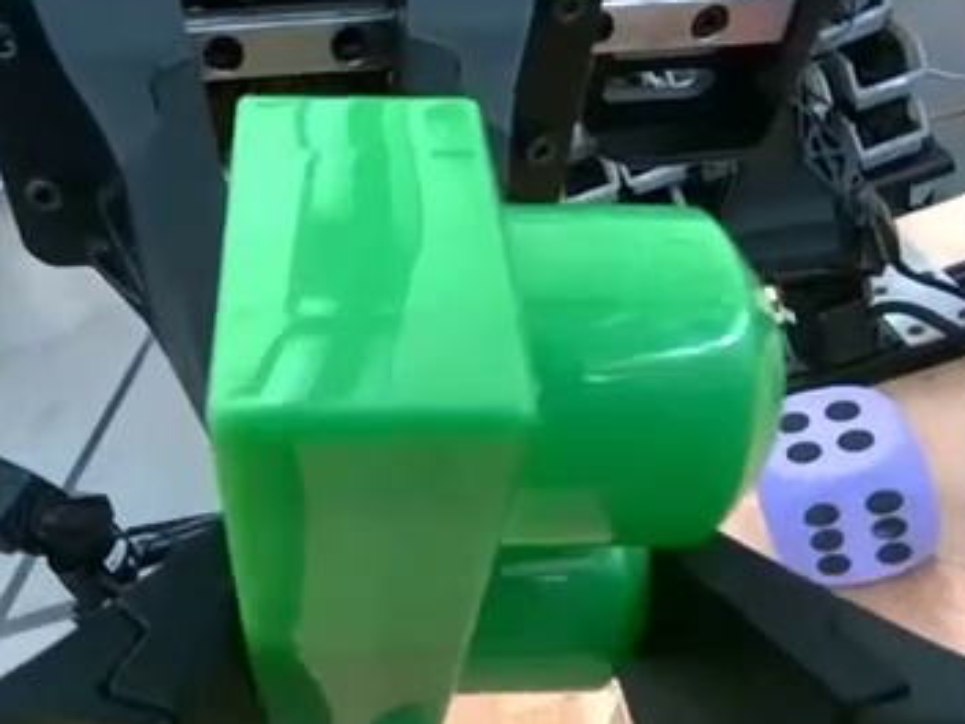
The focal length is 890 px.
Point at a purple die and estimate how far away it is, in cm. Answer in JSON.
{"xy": [845, 489], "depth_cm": 43.9}
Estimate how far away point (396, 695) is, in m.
0.077
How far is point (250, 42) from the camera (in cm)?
13.7
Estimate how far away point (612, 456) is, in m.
0.065
